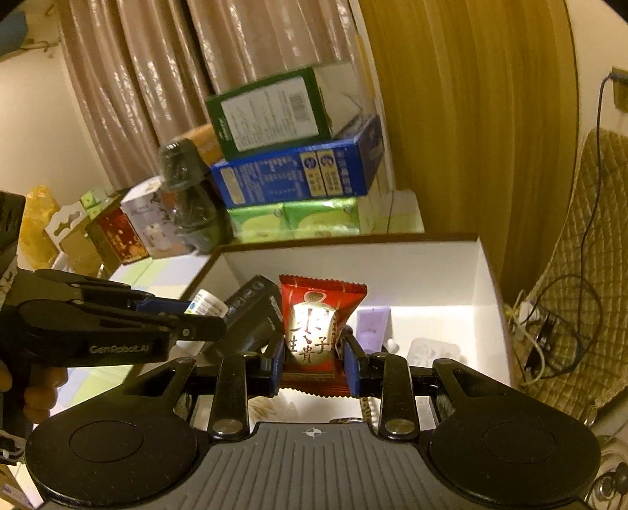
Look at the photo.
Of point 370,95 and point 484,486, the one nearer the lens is point 484,486.
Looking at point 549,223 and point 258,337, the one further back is point 549,223.
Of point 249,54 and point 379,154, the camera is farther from point 249,54.
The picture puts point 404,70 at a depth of 0.457 meters.
